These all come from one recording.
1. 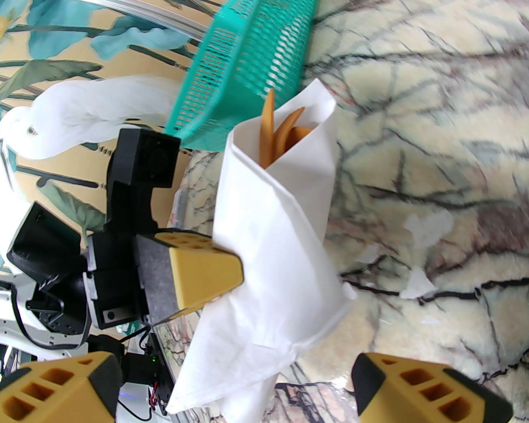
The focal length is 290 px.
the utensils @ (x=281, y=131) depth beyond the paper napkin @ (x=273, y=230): 1.3 inches
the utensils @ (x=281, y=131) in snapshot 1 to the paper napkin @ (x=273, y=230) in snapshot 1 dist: 2.6 inches
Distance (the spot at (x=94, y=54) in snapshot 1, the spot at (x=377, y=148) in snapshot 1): 28.0 inches
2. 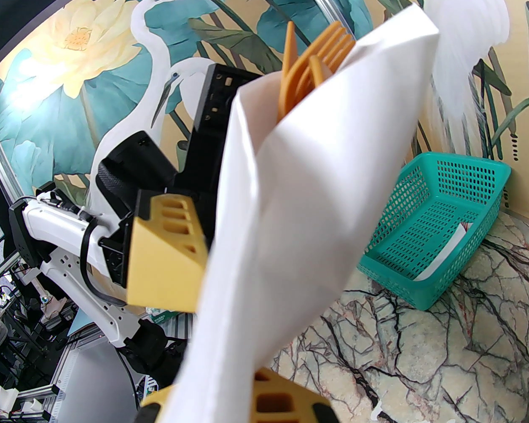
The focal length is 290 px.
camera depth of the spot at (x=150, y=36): 21.8 inches
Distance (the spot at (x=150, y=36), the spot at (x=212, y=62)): 7.0 inches
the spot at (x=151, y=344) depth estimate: 16.6 inches
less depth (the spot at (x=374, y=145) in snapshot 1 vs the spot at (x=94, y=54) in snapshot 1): the spot at (x=374, y=145) in snapshot 1
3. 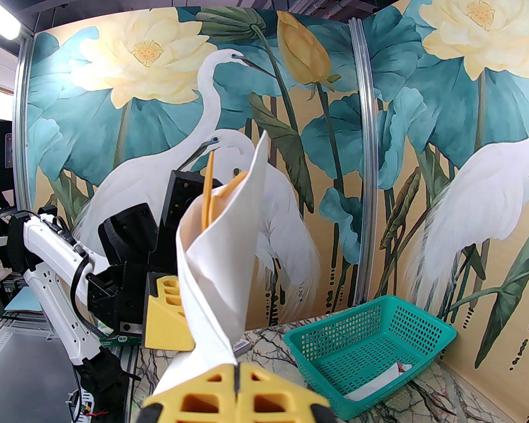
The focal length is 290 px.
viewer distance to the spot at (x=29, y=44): 18.0 inches
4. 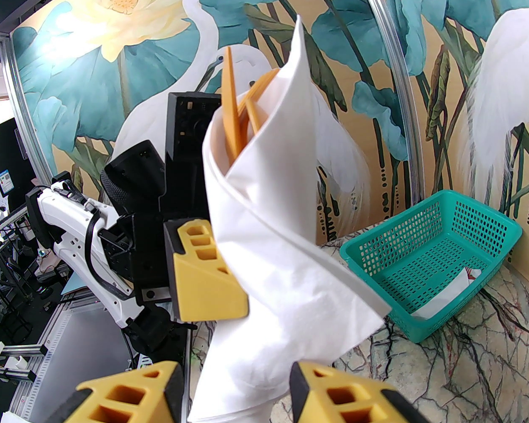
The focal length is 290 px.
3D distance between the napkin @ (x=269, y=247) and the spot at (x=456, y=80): 25.3 inches
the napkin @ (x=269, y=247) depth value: 3.8 inches
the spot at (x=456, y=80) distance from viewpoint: 18.0 inches
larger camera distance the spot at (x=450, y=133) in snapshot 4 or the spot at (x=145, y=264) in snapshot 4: the spot at (x=450, y=133) in snapshot 4
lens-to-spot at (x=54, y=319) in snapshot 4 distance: 27.9 inches
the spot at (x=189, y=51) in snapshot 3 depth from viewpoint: 24.9 inches
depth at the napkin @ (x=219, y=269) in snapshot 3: 5.0 inches
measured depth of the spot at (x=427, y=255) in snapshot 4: 22.0 inches
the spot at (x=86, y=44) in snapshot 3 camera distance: 21.2 inches
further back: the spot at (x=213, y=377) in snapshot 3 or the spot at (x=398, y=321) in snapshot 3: the spot at (x=398, y=321) in snapshot 3
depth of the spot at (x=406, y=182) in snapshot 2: 22.2 inches
